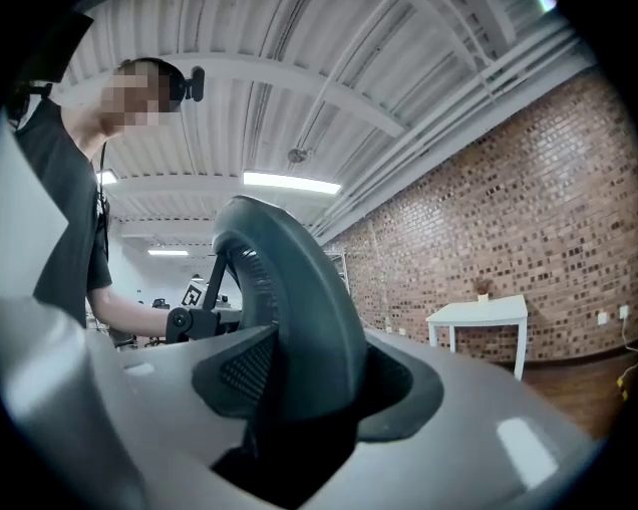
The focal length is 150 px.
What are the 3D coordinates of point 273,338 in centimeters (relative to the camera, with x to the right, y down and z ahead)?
(-3.0, 5.5, 9.0)

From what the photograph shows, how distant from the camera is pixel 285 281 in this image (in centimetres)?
8.6

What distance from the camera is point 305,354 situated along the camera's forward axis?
0.08m

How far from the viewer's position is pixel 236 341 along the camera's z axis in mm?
68

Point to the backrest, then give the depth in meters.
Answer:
(298, 331), 0.082 meters

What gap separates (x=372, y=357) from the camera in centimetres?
7.6

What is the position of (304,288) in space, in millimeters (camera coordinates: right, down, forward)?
(-8, 18, 80)

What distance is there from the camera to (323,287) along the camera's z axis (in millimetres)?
76

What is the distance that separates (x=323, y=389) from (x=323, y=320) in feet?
0.15

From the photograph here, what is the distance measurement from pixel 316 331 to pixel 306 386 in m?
0.04

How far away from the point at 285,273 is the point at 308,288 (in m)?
0.02

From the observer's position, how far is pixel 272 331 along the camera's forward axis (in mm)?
89

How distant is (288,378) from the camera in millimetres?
83

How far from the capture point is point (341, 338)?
0.07m

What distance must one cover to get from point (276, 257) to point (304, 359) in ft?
0.21
